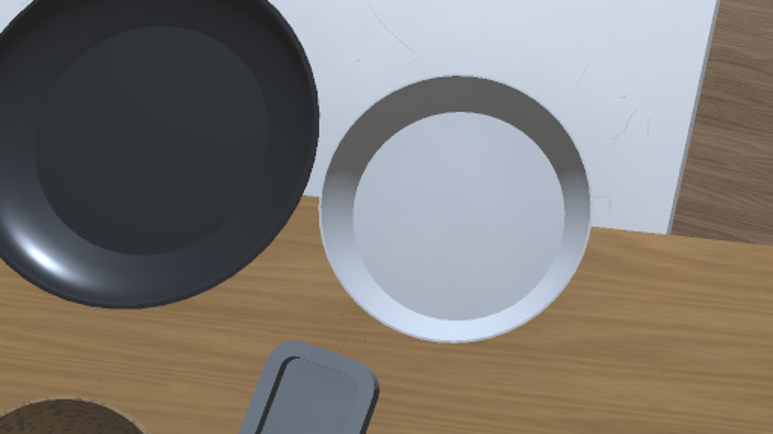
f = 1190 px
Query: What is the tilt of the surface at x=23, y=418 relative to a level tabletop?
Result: 75 deg
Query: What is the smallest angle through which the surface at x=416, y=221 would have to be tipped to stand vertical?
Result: 90 deg
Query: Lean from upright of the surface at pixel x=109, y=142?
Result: 90 deg
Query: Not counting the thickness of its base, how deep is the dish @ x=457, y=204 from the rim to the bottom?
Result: 0.9 inches
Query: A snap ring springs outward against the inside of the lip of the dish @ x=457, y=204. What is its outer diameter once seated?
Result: 4.8 inches
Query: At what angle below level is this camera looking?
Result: 77 deg
